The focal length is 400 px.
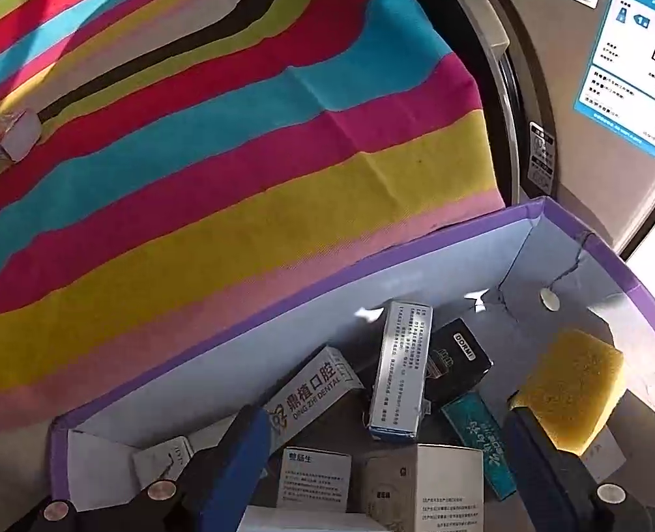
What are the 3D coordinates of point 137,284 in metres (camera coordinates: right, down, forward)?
(-0.082, 0.006, 0.157)

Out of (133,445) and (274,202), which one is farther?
(133,445)

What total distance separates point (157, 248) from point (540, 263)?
214 millimetres

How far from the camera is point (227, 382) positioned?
0.694 ft

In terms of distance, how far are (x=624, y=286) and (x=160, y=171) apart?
0.253m

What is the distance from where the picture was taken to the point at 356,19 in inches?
8.96

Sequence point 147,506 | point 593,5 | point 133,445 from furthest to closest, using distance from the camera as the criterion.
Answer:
1. point 133,445
2. point 593,5
3. point 147,506

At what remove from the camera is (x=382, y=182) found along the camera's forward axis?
0.568 feet

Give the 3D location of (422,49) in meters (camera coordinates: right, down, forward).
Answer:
(0.051, -0.128, 0.205)

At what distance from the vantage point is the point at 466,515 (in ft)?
0.532

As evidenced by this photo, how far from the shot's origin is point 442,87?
20.1cm

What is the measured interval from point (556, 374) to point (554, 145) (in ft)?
0.540

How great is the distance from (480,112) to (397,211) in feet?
0.264

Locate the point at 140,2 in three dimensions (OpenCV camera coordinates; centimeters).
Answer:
(-23.4, -31.5, 36.5)

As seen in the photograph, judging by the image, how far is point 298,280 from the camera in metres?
0.159

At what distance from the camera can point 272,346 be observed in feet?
0.670

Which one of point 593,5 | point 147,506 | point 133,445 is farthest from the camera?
point 133,445

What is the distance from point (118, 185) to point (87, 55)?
0.289 m

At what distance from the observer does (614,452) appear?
0.589ft

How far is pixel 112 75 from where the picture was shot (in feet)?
0.970

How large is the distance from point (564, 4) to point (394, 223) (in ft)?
0.603

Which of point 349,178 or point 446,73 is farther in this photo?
point 446,73

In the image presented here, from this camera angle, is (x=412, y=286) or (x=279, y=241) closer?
(x=279, y=241)
